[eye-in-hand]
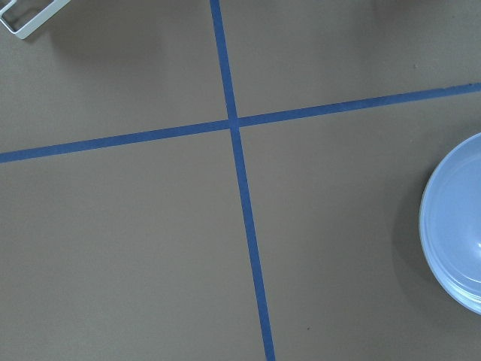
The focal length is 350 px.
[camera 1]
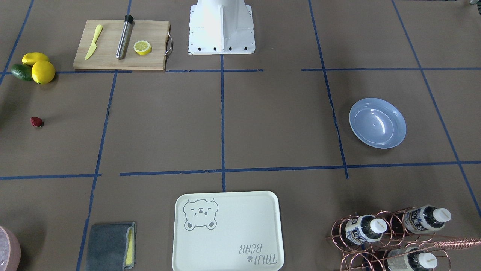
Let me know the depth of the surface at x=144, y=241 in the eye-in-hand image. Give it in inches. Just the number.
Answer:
14.4
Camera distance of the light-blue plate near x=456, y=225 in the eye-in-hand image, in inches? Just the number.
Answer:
14.8
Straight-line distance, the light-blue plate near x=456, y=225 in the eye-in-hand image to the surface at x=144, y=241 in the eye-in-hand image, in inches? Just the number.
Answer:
13.1
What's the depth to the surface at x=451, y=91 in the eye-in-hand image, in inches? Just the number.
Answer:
15.0
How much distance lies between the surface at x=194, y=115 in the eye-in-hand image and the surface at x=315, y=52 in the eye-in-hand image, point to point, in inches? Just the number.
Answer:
5.7
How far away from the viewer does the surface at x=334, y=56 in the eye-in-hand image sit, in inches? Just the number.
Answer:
14.8
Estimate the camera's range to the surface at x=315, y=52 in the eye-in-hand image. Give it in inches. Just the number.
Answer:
14.8
